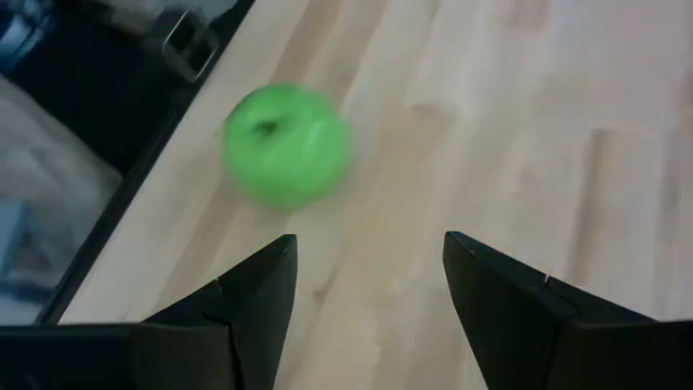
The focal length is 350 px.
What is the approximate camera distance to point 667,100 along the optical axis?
23.2cm

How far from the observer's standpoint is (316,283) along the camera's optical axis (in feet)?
0.76

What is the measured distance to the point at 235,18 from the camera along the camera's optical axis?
13.99 inches

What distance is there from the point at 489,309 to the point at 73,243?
1.975ft

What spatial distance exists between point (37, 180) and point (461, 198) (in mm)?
536

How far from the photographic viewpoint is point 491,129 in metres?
0.25

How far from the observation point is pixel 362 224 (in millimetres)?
242

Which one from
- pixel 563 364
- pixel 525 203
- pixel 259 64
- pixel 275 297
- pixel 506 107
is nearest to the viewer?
pixel 563 364

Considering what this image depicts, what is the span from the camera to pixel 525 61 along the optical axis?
26.7 centimetres

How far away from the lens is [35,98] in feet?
1.60

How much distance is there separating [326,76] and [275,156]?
0.437 ft

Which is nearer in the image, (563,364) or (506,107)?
(563,364)

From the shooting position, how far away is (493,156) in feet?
0.80

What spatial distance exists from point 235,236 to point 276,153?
0.301 ft

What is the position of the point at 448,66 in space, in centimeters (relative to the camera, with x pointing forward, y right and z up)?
(28.0, 8.3, 10.0)

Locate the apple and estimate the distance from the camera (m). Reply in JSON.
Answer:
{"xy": [286, 145], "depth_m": 0.199}

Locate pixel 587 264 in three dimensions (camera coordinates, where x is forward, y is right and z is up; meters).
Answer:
(0.203, 0.141, -0.042)

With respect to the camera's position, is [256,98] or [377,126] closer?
[256,98]
